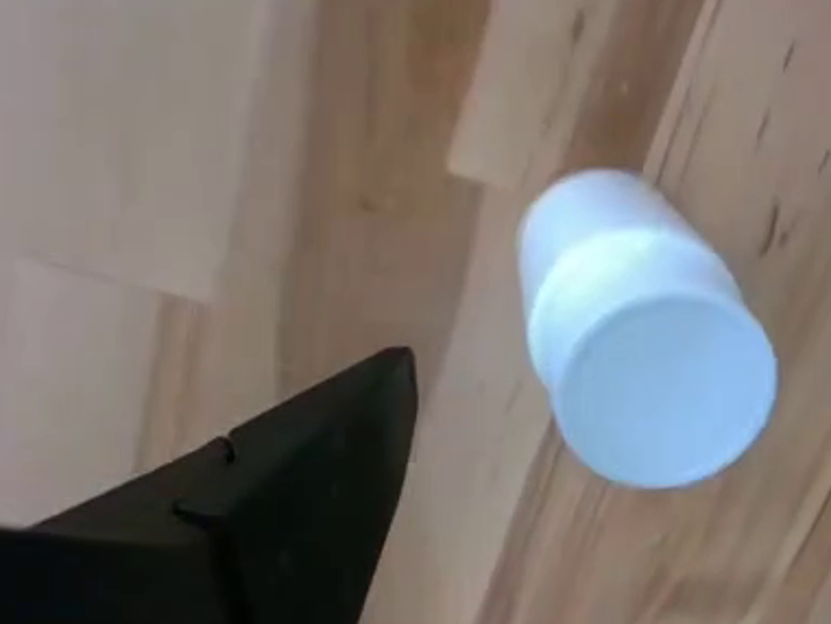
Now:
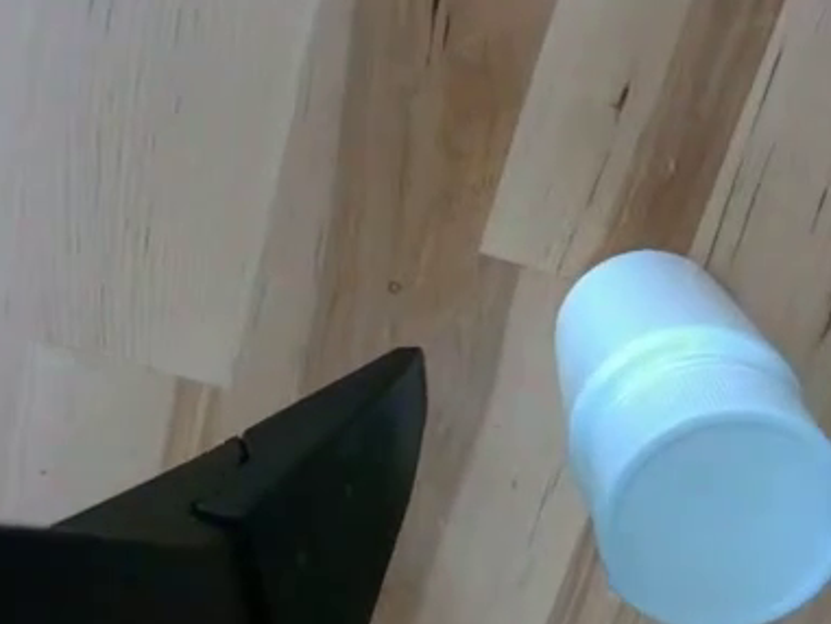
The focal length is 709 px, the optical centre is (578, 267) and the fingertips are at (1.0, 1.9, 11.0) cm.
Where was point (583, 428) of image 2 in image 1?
[541, 328]
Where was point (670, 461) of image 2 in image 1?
[615, 337]
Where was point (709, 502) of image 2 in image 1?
[651, 373]
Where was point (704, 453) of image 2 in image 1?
[645, 329]
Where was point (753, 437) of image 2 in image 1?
[687, 312]
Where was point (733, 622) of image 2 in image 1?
[684, 475]
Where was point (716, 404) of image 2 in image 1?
[656, 289]
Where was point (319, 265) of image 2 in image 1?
[295, 185]
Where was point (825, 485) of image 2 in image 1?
[751, 357]
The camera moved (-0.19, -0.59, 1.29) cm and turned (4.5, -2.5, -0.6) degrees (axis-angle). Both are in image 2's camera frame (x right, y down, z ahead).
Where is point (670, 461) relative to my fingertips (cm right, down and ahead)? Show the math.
In image 1: (615, 337)
Lens distortion: small
With the camera's turn undone = (615, 337) rotated by (-4.5, 2.5, 0.6) degrees = (646, 395)
Parallax in y = 395 - 461 = -66 px
Pixels from centre = 395 - 267 = 128 px
Depth = (focal length * move down - pixels from centre * move ahead) / parallax = (709 * (-0.59) - 128 * 1.29) / (-66) = (-418.31 - 165.12) / (-66) = -583.43 / (-66) = 8.8 cm
Right of the camera = (x - centre x) * depth / focal length = (670 - 578) * 8.8 / 709 = 1.1 cm
Down from the camera = (y - centre y) * depth / focal length = (461 - 267) * 8.8 / 709 = 2.4 cm
Offset = (right, down, depth) - fingertips = (1.1, 2.4, 8.8) - (1.0, 1.9, 11.0) = (0.1, 0.5, -2.2) cm
Would the fingertips close on that exact spot? yes
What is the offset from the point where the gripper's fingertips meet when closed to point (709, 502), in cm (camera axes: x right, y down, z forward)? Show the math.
In image 1: (651, 373)
Lens distortion: small
With the camera's turn undone = (651, 373) rotated by (-4.5, 2.5, 0.6) degrees = (682, 432)
Parallax in y = 432 - 502 = -70 px
Pixels from centre = 432 - 267 = 165 px
Depth = (focal length * move down - pixels from centre * move ahead) / parallax = (709 * (-0.59) - 165 * 1.29) / (-70) = (-418.31 - 212.85) / (-70) = -631.16 / (-70) = 9.0 cm
Right of the camera = (x - centre x) * depth / focal length = (709 - 578) * 9.0 / 709 = 1.7 cm
Down from the camera = (y - centre y) * depth / focal length = (502 - 267) * 9.0 / 709 = 3.0 cm
Offset = (right, down, depth) - fingertips = (1.7, 3.0, 9.0) - (1.0, 1.9, 11.0) = (0.7, 1.1, -2.0) cm
Would the fingertips close on that exact spot? yes
